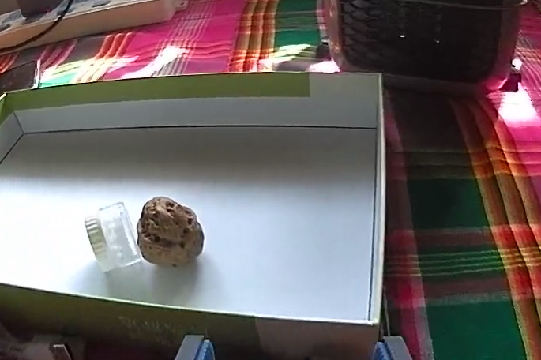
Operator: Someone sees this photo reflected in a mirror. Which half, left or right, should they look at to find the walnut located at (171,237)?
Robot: right
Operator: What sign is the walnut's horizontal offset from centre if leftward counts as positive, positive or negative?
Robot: positive
